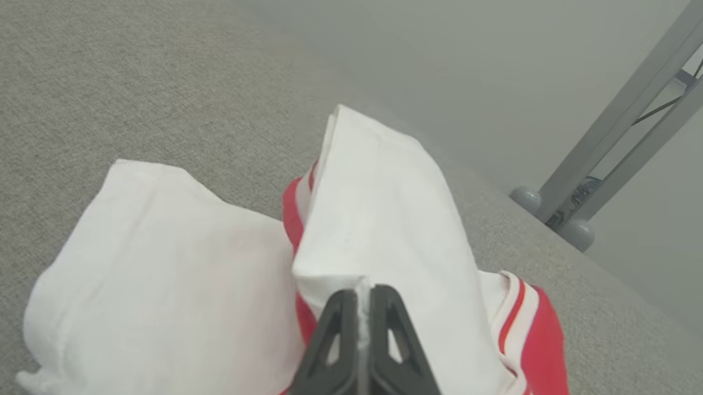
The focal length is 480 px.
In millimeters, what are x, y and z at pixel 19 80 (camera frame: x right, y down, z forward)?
(-145, -51, 216)

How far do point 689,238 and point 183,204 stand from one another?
54.6cm

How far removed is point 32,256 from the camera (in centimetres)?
15.6

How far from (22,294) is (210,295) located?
56mm

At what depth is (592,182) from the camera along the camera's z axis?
1.826 feet

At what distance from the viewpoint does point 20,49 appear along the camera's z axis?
232 mm

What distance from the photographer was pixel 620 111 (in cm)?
50.8

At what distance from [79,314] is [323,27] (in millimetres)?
575

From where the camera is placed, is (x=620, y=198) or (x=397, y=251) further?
(x=620, y=198)

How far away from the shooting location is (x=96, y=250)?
0.496 ft

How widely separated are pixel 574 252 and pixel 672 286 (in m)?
0.338

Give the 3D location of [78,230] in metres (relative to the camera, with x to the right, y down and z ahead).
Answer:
(-0.087, 0.011, 0.154)

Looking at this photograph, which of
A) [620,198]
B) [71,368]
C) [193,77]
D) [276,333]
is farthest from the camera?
[620,198]

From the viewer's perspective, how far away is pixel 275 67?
1.047ft

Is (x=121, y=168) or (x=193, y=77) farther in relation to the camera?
(x=193, y=77)

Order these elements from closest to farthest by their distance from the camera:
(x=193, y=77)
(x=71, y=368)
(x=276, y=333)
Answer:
(x=71, y=368), (x=276, y=333), (x=193, y=77)

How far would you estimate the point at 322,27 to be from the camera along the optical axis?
65.2 cm

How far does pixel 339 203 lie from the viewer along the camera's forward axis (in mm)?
128

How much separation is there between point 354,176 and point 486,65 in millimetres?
467

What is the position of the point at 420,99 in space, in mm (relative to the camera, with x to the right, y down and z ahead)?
(84, -120, 618)

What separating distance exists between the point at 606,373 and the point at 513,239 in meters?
0.088

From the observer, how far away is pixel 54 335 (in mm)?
126
